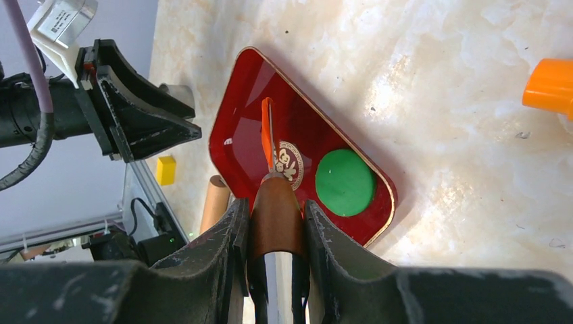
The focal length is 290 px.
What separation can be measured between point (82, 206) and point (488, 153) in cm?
88.2

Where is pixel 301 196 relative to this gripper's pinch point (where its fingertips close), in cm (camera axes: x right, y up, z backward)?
(2.0, -1.3, -16.0)

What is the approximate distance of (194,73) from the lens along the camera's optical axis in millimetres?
441

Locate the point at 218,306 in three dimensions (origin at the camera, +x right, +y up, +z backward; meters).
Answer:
(-0.015, -0.030, -0.062)

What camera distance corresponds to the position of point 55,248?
2.407 ft

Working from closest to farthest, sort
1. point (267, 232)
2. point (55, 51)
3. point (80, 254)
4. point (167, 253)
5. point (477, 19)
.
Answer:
point (267, 232) < point (477, 19) < point (55, 51) < point (80, 254) < point (167, 253)

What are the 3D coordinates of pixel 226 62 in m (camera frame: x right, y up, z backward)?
(-0.078, 0.132, -0.379)

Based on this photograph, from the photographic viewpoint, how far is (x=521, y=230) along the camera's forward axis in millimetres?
178

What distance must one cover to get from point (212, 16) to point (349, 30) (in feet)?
0.744

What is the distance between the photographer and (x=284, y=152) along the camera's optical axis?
31.6cm

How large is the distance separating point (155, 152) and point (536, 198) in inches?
13.06

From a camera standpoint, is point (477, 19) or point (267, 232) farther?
point (477, 19)

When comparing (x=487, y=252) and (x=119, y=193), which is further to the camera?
(x=119, y=193)

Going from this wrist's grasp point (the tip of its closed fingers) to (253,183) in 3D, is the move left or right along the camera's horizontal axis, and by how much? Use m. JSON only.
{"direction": "left", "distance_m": 0.038}

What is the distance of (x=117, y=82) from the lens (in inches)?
10.31

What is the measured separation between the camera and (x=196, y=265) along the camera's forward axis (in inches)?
2.76

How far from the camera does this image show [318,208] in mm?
125

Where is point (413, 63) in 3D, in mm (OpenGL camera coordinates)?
(92, 73, -211)

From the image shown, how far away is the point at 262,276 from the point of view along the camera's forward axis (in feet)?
0.344

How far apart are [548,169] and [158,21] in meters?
0.574

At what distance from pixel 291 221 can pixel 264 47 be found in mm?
251

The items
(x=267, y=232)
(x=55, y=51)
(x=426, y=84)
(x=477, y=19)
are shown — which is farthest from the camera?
(x=55, y=51)

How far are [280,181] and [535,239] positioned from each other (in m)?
0.158

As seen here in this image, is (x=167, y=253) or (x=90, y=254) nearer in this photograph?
(x=90, y=254)

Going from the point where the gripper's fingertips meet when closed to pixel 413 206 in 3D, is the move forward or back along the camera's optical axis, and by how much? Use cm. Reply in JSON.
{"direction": "forward", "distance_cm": 7.6}

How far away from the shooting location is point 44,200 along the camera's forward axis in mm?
681

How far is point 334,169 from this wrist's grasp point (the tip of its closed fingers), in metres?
0.125
